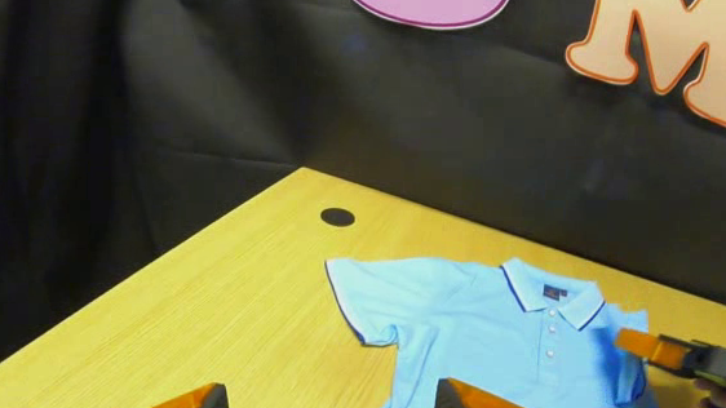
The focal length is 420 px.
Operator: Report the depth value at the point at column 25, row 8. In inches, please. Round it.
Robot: 17 in.
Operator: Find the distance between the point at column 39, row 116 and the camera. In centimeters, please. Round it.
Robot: 55 cm.
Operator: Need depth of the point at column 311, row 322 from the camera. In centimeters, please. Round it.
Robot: 42 cm.
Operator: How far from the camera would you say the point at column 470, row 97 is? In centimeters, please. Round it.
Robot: 60 cm.
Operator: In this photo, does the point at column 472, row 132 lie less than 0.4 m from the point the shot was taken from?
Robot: No.
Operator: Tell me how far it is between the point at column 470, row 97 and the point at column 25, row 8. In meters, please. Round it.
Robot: 0.76 m.
